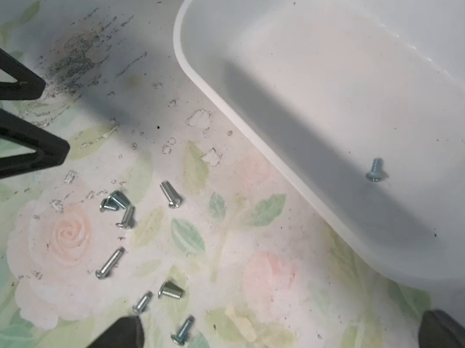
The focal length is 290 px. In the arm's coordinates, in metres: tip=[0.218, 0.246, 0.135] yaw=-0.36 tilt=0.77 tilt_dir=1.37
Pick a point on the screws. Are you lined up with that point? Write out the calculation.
Screws: pixel (110, 263)
Where the gripper would land if it went straight down: (298, 283)
Offset right in the picture ≈ -0.152 m
Offset up in the picture ≈ 0.011 m
Picture right, in the arm's axes = (cos(yaw), sin(yaw)) = (cos(-0.36), sin(-0.36)) = (0.936, -0.352)
Picture up, in the arm's axes = (-sin(yaw), cos(yaw)) = (0.352, 0.936)
Move = offset right × picture right + offset up × picture up = -0.152 × (0.936, -0.352) + 0.011 × (0.352, 0.936) = (-0.138, 0.064) m
Goal = tip + move = (0.218, 0.246) + (-0.138, 0.064) = (0.080, 0.310) m
Distance to move = √((-0.138)² + 0.064²) = 0.152 m
Lined up (within 0.02 m)? 0.152 ≥ 0.02, so no
